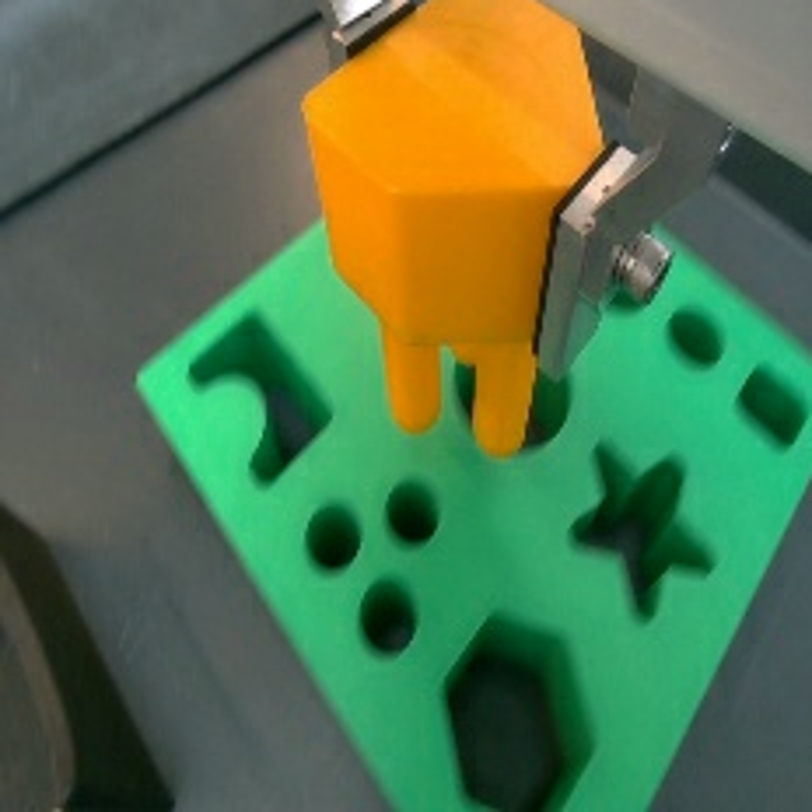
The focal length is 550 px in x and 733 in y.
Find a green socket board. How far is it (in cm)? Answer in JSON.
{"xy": [607, 568], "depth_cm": 21.3}
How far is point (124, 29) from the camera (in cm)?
37.3
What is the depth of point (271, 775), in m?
0.22
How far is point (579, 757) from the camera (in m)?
0.20
